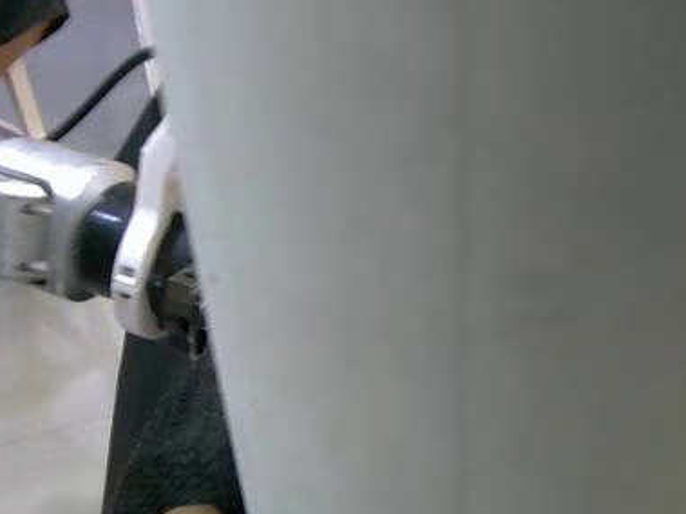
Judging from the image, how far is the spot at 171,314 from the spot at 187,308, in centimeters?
0.6 cm
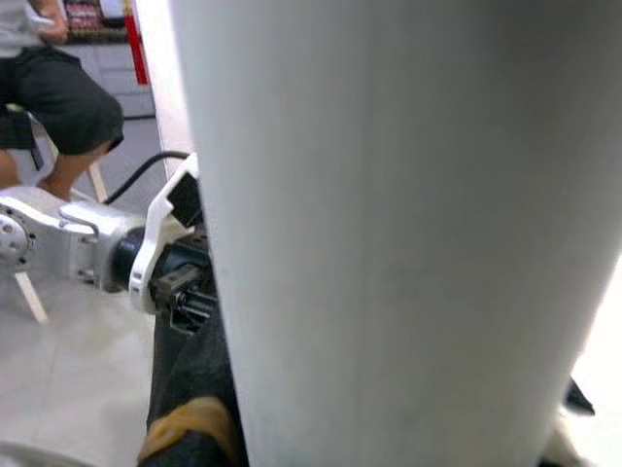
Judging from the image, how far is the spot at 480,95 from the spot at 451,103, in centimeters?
0.3 cm
